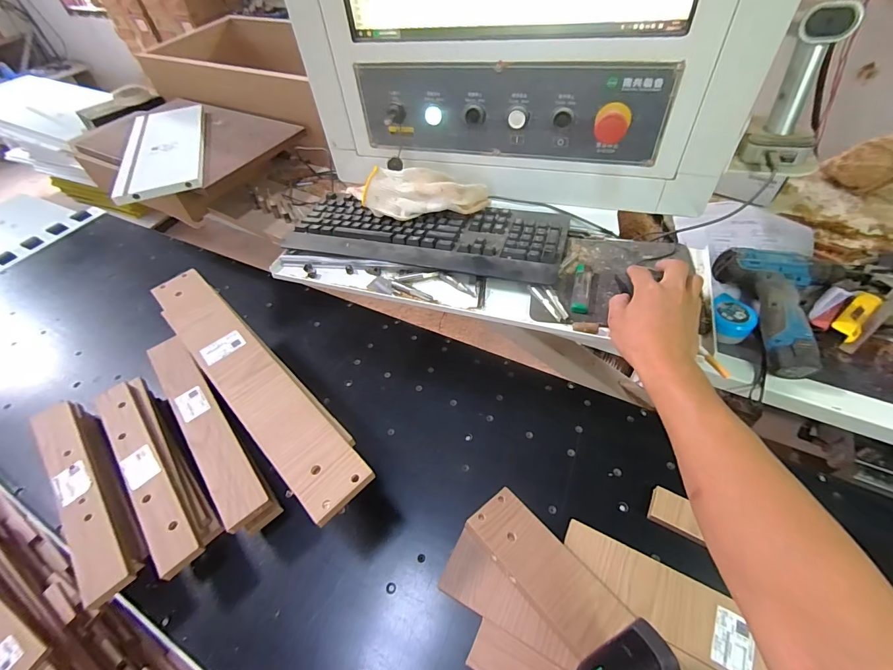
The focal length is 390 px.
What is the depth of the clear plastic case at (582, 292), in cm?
53.4
